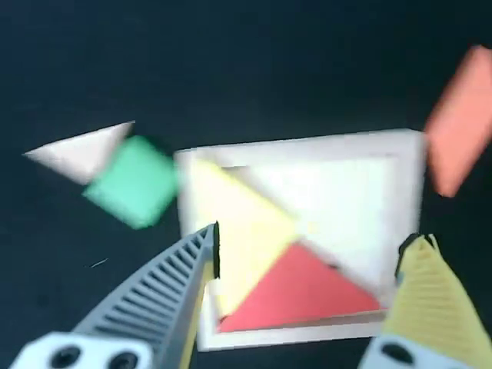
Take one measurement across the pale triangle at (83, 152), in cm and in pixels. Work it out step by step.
True size ≈ 2.6 cm
Endpoints: (78, 135), (91, 181)
Size in the image = √((91 − 78)² + (181 − 135)²) = 48 px
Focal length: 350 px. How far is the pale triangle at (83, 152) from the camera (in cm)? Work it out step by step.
Distance = focal length × true size ÷ size in the image = 350 × 2.6 ÷ 48 = 19.0 cm
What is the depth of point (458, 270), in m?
0.21
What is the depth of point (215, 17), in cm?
17.8
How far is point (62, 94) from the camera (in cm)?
18.7
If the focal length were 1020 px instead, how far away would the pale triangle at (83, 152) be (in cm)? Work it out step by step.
Distance = focal length × true size ÷ size in the image = 1020 × 2.6 ÷ 48 = 55.2 cm
